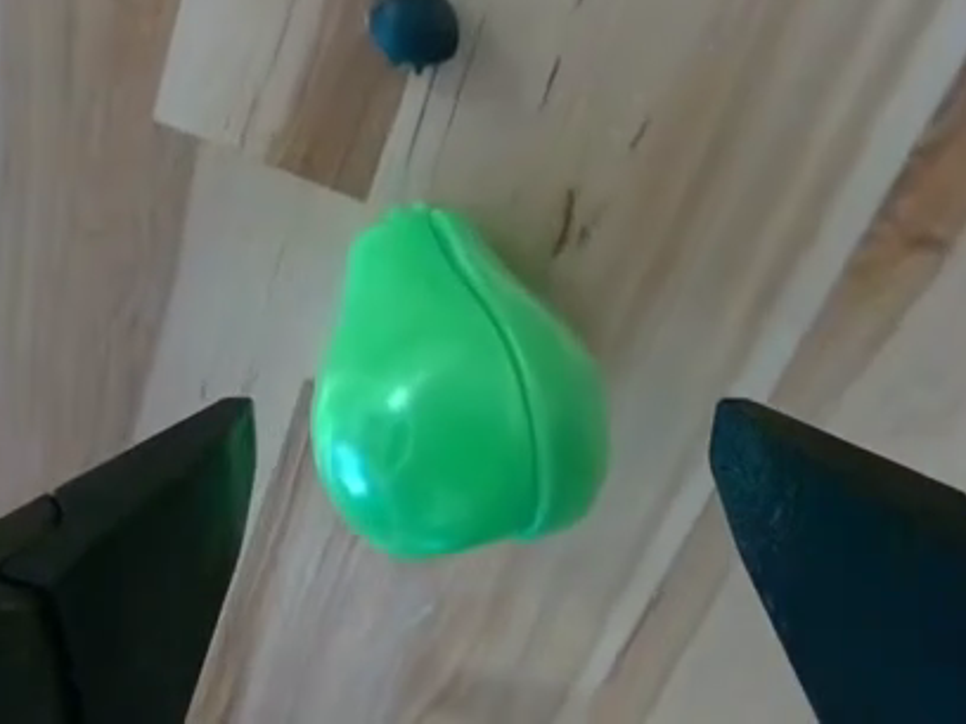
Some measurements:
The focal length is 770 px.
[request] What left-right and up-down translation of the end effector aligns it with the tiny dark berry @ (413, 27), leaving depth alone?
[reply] Slide 13mm to the left and 55mm up.
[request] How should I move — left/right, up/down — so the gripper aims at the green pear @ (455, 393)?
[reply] Just 7mm to the left and 4mm up.
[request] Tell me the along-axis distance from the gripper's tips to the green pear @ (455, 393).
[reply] Around 7mm forward.
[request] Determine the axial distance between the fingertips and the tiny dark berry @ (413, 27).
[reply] Looks like 38mm.
